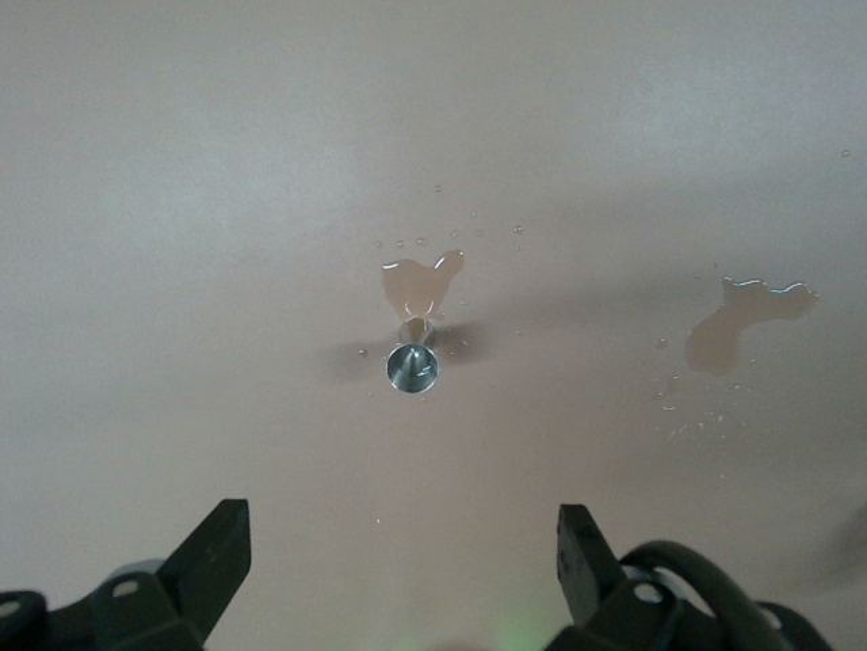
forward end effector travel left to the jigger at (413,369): 12.6 inches.
